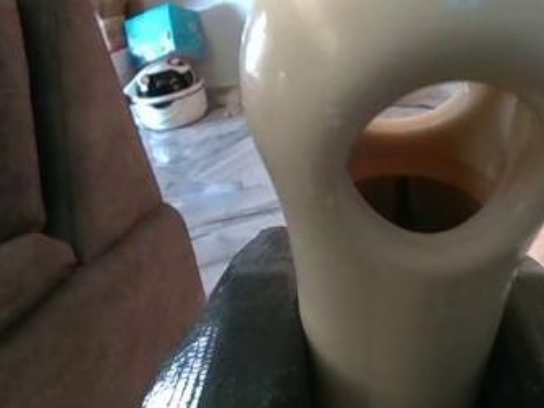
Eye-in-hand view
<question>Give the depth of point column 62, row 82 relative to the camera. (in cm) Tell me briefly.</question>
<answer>The camera is 91 cm from point column 62, row 82.</answer>
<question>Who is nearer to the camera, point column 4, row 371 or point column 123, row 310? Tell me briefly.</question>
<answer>point column 4, row 371</answer>
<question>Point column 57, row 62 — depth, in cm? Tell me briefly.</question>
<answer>Maybe 91 cm.</answer>
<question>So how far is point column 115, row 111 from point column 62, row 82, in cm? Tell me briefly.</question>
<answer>9 cm</answer>
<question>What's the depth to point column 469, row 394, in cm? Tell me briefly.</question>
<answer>The camera is 7 cm from point column 469, row 394.</answer>
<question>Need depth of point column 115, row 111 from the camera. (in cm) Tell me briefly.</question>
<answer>The camera is 98 cm from point column 115, row 111.</answer>
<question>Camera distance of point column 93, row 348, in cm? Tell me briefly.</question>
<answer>That's 92 cm.</answer>
